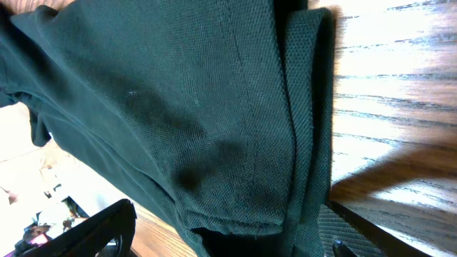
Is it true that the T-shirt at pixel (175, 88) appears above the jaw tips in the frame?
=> yes
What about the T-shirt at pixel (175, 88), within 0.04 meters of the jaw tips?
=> no
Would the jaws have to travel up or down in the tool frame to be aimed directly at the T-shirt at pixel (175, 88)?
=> up
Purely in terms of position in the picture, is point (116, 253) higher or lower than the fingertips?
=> lower
